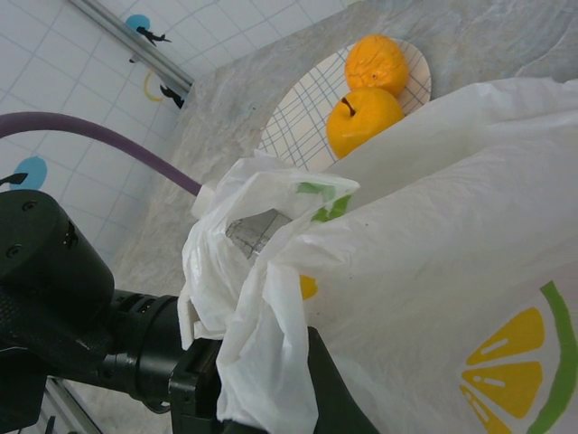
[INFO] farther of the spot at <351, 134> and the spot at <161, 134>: The spot at <161, 134>.
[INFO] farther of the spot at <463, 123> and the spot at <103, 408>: The spot at <103, 408>.
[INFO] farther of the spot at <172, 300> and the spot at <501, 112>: The spot at <501, 112>.
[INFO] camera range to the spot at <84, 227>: 0.76 m.
